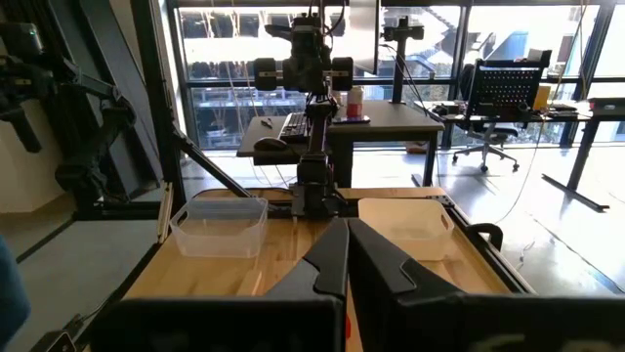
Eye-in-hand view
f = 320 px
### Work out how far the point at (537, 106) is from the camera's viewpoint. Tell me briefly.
The point at (537, 106) is at a depth of 2.36 metres.

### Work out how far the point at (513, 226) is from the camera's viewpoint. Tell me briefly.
The point at (513, 226) is at a depth of 2.41 metres.

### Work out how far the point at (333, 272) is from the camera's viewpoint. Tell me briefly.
The point at (333, 272) is at a depth of 0.07 metres.

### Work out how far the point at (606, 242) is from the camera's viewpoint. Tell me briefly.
The point at (606, 242) is at a depth of 2.20 metres.

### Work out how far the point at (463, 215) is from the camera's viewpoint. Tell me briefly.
The point at (463, 215) is at a depth of 0.82 metres.

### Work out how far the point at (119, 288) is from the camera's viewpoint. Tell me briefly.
The point at (119, 288) is at a depth of 0.60 metres.

